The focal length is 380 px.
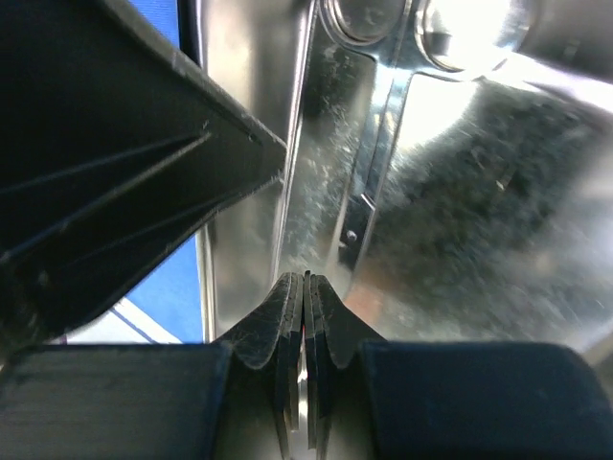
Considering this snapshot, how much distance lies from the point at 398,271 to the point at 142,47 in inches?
4.38

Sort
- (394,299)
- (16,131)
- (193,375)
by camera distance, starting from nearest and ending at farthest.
(193,375), (16,131), (394,299)

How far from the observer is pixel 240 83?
0.418 feet

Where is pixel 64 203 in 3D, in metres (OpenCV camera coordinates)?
(-0.045, -0.005, 0.071)

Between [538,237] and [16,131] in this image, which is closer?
[16,131]

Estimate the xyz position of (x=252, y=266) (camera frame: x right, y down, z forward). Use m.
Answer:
(-0.024, 0.017, 0.171)

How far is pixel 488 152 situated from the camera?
0.341ft

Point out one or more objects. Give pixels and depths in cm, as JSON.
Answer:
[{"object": "tray", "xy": [479, 192], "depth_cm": 11.1}, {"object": "thin scissor-like instrument", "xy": [368, 163], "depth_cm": 12.4}]

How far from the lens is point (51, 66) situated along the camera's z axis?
6.0 cm

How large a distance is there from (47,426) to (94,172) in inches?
2.18

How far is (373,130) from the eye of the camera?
117 millimetres

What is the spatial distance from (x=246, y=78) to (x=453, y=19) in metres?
0.066

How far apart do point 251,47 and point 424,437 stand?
0.386 feet

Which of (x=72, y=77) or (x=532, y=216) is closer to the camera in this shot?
(x=72, y=77)

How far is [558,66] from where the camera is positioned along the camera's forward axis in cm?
8.6

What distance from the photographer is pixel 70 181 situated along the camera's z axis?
7.0cm

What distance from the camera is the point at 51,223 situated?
71 mm

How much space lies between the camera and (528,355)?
0.032 metres
